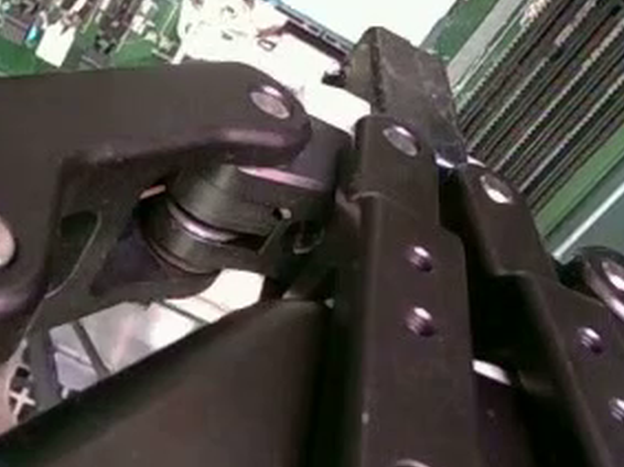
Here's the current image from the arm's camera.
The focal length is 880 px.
Prompt: Which one is closer up, pixel <622, 413> or pixel <512, 115>?
Response: pixel <622, 413>

Prompt: Please report the distance between the lens and pixel <338, 461>.
Response: about 69 mm

Prompt: Estimate the distance that separates pixel <512, 115> and pixel <622, 413>.
Response: about 155 mm

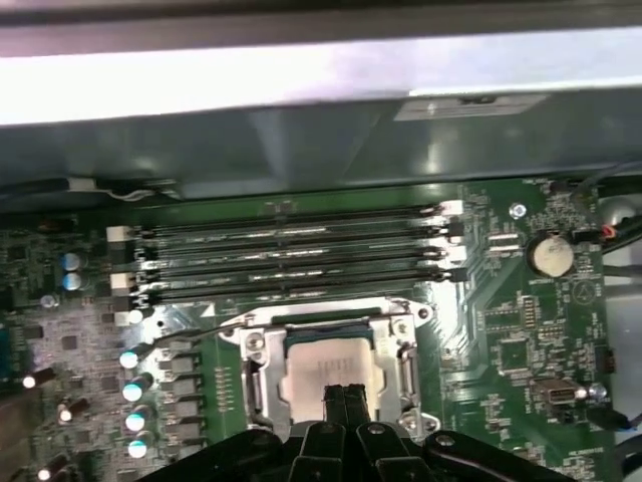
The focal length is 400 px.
Prompt: Please report the distance between the lens and the motherboard at <512, 351>.
Response: about 200 mm

Prompt: Estimate the distance that separates the cpu at <319, 371> and the motherboard at <512, 351>.
Response: about 98 mm

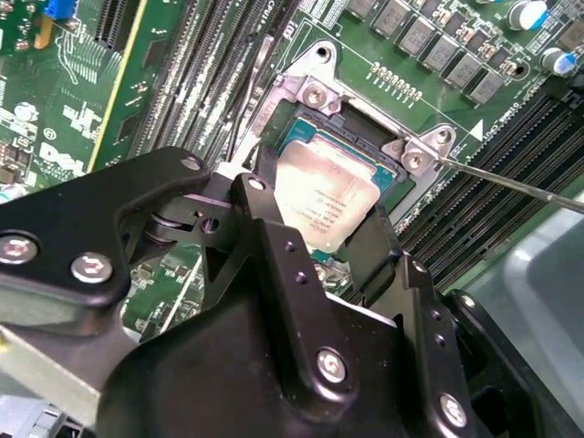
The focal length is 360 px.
Prompt: Please report the distance between the lens and pixel <417, 101>.
Response: about 136 mm

Prompt: Estimate the distance that separates the cpu at <323, 192> and the open socket at <363, 140>.
Response: about 26 mm

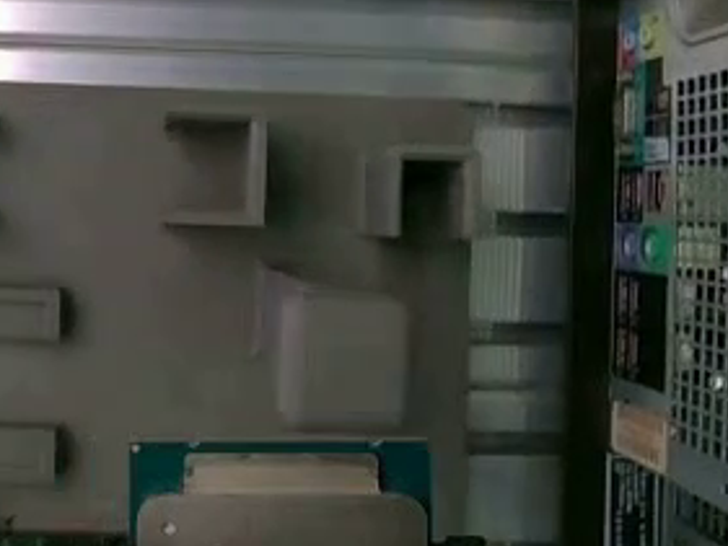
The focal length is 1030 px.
Prompt: Please report the distance between the lens and the grey fixture plate at <172, 293>.
Response: about 356 mm

Prompt: Estimate the distance that separates pixel <698, 392> and the grey fixture plate at <172, 293>.
Response: about 170 mm

